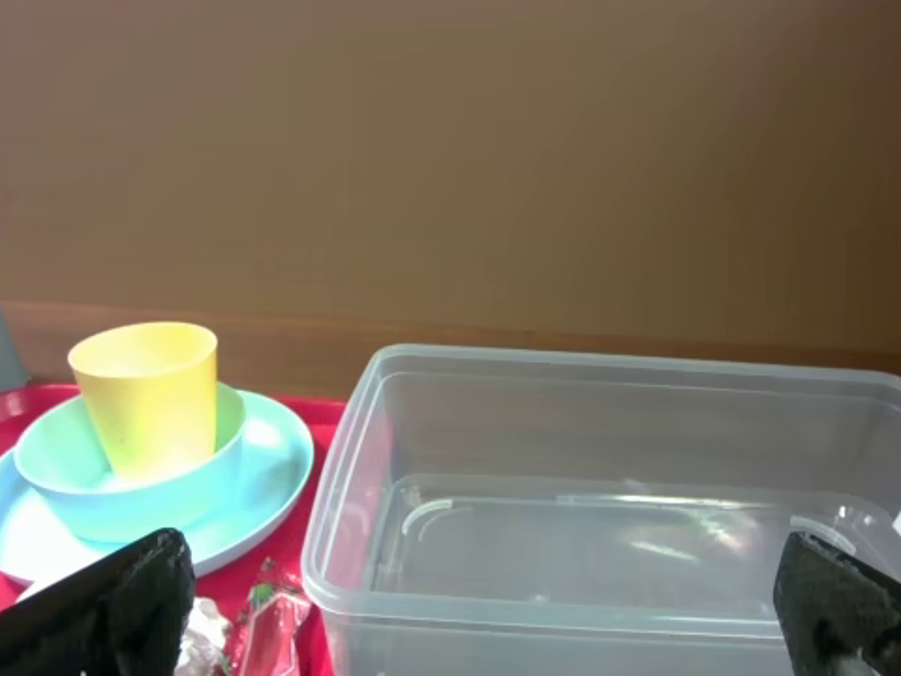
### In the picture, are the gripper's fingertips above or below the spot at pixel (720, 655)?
The gripper's fingertips appear above the spot at pixel (720, 655) in the picture.

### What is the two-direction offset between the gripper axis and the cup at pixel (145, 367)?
Move 19.3 centimetres left and 8.7 centimetres down.

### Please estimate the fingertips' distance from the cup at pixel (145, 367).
The gap is 31.4 centimetres.

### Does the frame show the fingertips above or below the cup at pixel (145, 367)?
The fingertips appear below the cup at pixel (145, 367) in the frame.

